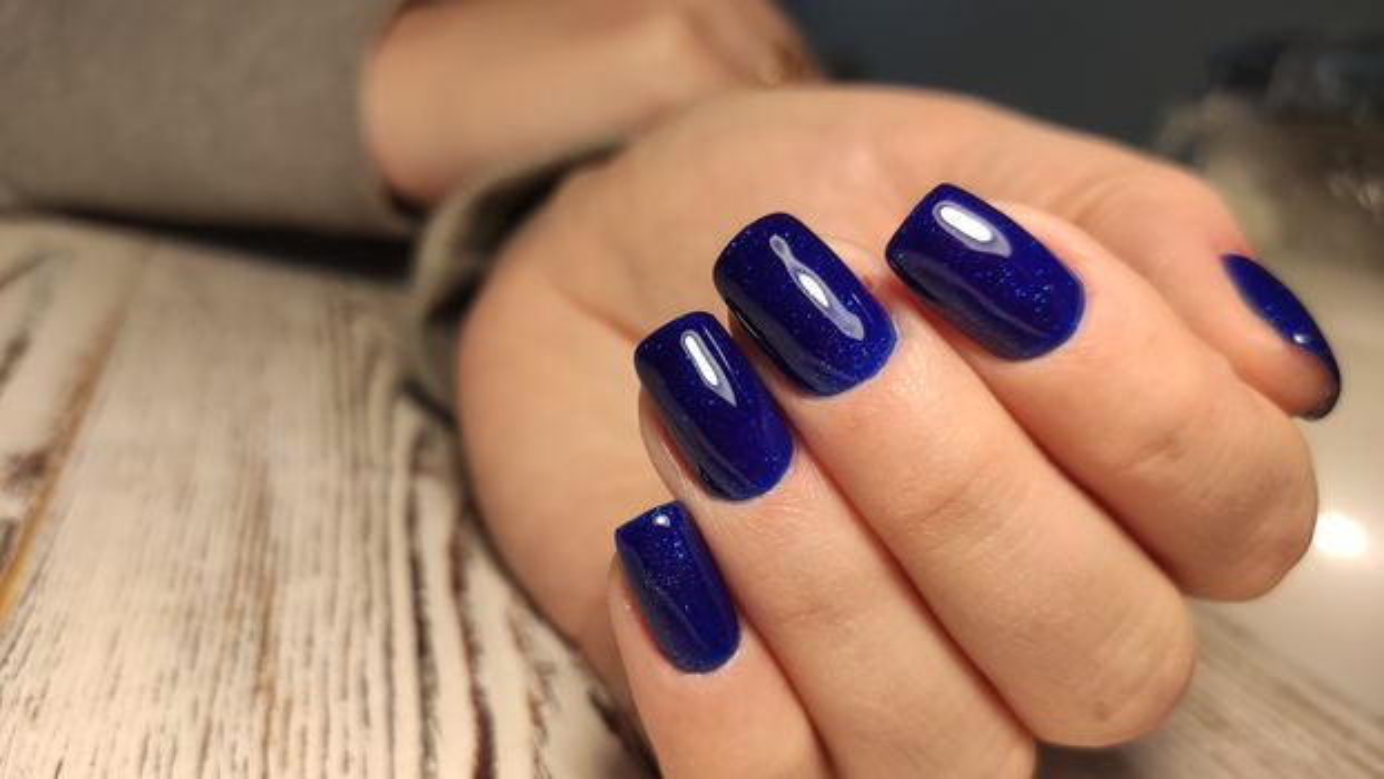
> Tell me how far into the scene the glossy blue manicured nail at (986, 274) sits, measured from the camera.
around 15.0 centimeters
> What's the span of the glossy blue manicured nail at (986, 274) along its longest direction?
around 1.5 centimeters
